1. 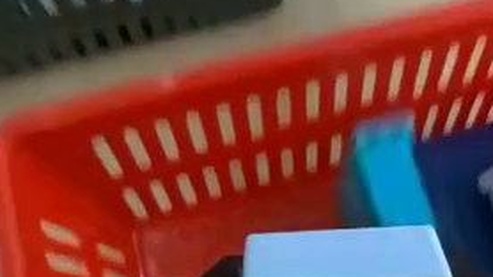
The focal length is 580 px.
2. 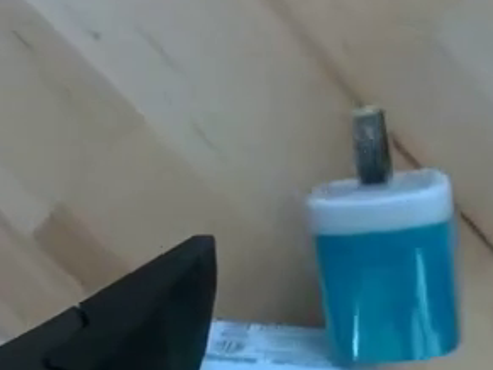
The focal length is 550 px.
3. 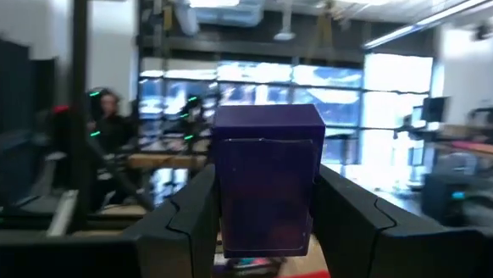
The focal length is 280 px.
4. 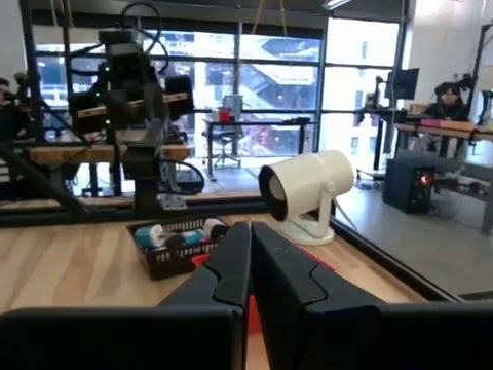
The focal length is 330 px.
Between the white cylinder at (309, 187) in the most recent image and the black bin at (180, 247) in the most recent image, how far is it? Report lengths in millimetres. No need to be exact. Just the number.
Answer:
249
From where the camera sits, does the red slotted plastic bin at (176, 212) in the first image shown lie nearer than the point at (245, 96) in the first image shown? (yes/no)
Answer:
No.
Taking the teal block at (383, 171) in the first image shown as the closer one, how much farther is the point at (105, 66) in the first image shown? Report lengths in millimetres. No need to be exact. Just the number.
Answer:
63
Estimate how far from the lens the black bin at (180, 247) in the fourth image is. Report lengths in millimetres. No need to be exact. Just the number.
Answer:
483
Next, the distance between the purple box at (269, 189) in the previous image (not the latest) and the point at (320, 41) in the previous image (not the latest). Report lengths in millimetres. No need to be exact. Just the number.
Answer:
4592
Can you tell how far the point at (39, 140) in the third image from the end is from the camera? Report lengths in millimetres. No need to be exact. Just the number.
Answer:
149
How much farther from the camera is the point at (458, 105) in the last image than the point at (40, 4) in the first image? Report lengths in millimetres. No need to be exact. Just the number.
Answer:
3205
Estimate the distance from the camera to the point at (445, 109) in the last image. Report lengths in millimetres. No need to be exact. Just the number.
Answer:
3416
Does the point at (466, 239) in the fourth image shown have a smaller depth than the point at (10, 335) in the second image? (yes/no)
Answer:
No.
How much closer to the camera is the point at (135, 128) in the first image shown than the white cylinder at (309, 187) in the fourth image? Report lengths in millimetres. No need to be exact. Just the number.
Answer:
465
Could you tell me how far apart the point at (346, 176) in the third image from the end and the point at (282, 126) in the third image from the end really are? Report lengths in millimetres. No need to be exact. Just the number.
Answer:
20
